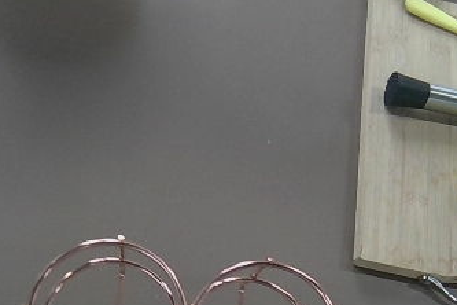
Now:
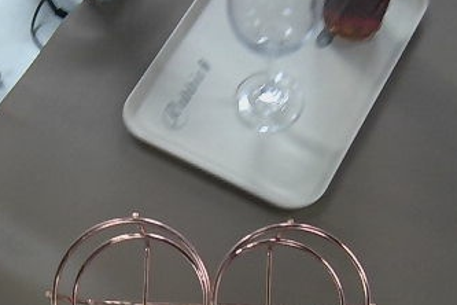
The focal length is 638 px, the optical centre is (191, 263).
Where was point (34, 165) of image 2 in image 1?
out of view
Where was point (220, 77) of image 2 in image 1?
out of view
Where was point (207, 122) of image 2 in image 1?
out of view
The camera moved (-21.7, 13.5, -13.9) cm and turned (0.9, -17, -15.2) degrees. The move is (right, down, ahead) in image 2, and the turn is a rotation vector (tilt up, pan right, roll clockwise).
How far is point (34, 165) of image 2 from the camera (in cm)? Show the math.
In image 1: out of view, so can't triangulate
Depth by eye ≈ 68.8 cm
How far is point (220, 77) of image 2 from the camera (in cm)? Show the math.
In image 1: out of view, so can't triangulate
Depth by eye ≈ 72.2 cm
